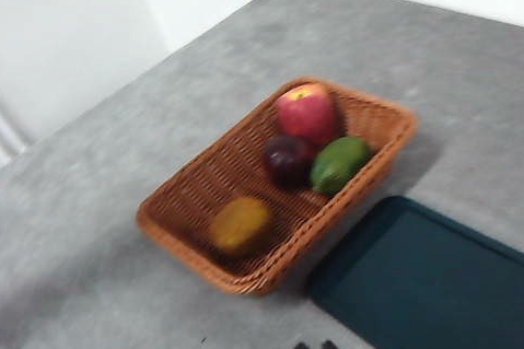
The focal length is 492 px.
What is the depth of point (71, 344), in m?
0.52
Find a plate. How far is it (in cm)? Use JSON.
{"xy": [474, 313], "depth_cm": 45.1}
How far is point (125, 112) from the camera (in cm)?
78.3
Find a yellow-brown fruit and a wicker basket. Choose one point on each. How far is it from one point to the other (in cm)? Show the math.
Yellow-brown fruit: at (241, 223), depth ~ 50.8 cm
Wicker basket: at (189, 193), depth ~ 57.4 cm
Offset across the image ~ 7.9 cm
Depth offset = 57.4 - 50.8 = 6.6 cm
Straight-line distance = sqrt(offset across the image**2 + depth offset**2) = sqrt(7.9**2 + 6.6**2) = 10.3 cm
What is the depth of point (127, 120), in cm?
76.6
